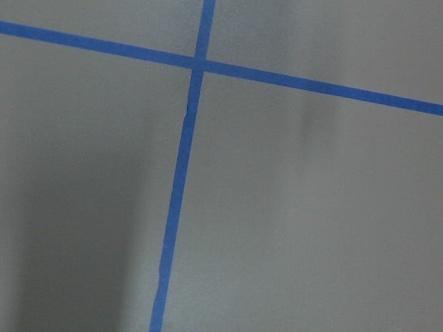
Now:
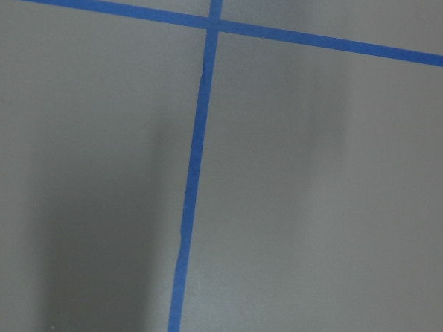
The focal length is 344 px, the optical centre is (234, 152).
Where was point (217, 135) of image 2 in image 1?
[200, 175]
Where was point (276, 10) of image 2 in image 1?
[262, 52]
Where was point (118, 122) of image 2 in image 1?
[99, 160]
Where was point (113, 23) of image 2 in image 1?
[97, 60]
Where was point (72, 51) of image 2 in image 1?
[54, 88]
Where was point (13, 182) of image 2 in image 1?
out of view
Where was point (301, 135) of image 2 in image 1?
[283, 176]
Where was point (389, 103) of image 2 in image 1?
[368, 146]
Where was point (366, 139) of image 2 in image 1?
[345, 181]
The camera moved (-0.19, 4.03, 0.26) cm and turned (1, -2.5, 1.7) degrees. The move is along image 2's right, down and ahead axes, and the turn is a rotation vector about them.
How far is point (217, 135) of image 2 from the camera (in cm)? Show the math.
Same point in image 1: (200, 175)
Lens distortion: small
With the camera's turn undone = (200, 175) rotated by (-1, 2.5, -1.7) degrees = (216, 182)
Parallax in y = 182 - 135 = 47 px
Pixels from centre = 182 - 152 = 30 px
Depth = (focal length · move down - pixels from centre · move ahead) / parallax = (344 · 4.03 - 30 · 0.26) / 47 = (1386.32 - 7.8) / 47 = 1378.52 / 47 = 29.3 cm
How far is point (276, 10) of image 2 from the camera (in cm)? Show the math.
Same point in image 1: (262, 52)
Lens distortion: small
With the camera's turn undone = (262, 52) rotated by (-1, 2.5, -1.7) degrees = (274, 57)
Parallax in y = 57 - 10 = 47 px
Pixels from centre = 57 - 152 = -95 px
Depth = (focal length · move down - pixels from centre · move ahead) / parallax = (344 · 4.03 - (-95) · 0.26) / 47 = (1386.32 - (-24.7)) / 47 = 1411.02 / 47 = 30.0 cm
